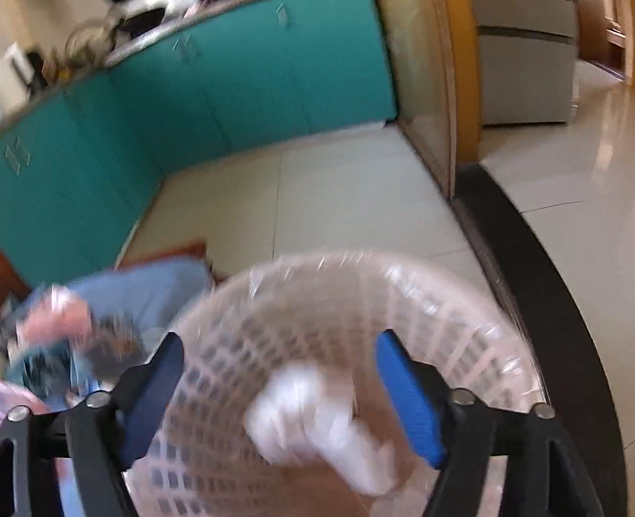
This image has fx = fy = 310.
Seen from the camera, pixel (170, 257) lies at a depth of 14.7 inches.
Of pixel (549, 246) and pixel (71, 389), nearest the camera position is pixel (71, 389).
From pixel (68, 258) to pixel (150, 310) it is 33.4 inches.
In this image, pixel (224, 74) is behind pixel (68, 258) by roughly 14.2 inches.
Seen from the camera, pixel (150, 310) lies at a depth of 12.0 inches.
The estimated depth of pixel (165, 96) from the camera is 47.6 inches.
